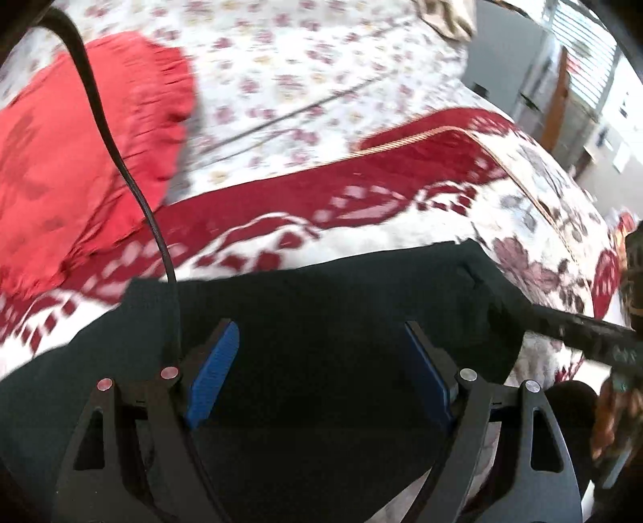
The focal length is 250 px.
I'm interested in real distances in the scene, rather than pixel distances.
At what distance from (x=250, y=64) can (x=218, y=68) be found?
0.05 m

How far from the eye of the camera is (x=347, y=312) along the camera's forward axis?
0.17 meters

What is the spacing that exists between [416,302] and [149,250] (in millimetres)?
245

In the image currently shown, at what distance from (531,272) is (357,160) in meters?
0.30

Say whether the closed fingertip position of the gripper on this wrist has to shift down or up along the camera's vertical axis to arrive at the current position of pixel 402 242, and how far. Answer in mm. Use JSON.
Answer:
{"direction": "up", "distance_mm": 57}

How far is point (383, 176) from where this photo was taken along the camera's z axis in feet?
1.07

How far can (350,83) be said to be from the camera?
0.36m

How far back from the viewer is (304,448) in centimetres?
10.4

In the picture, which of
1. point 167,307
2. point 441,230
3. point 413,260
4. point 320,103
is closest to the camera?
point 167,307

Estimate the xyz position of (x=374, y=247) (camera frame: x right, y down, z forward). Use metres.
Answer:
(0.054, -0.016, 0.238)

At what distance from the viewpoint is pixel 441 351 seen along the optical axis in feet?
0.28

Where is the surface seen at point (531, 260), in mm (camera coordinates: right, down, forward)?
(296, -4, 252)

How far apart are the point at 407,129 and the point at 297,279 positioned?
0.38 meters

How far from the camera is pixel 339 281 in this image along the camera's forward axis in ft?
0.60

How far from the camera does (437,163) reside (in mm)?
341

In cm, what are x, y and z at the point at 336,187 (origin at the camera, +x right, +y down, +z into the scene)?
(2.2, -9.6, 30.1)

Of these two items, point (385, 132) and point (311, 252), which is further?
point (385, 132)

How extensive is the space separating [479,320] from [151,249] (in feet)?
0.99

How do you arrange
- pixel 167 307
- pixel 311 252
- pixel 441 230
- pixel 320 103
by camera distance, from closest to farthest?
pixel 167 307 → pixel 311 252 → pixel 441 230 → pixel 320 103

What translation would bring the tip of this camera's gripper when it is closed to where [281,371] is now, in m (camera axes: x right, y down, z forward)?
(-0.022, 0.029, 0.006)

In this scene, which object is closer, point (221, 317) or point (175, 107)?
point (221, 317)

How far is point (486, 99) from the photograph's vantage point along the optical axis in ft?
1.79

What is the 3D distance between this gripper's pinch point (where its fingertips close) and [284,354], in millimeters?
32

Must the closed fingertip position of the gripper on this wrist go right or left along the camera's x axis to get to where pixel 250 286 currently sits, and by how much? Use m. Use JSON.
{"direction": "left", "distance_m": 0.048}

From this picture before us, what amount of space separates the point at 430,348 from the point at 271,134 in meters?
0.37

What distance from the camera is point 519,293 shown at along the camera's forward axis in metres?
0.18

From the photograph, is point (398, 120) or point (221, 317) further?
point (398, 120)
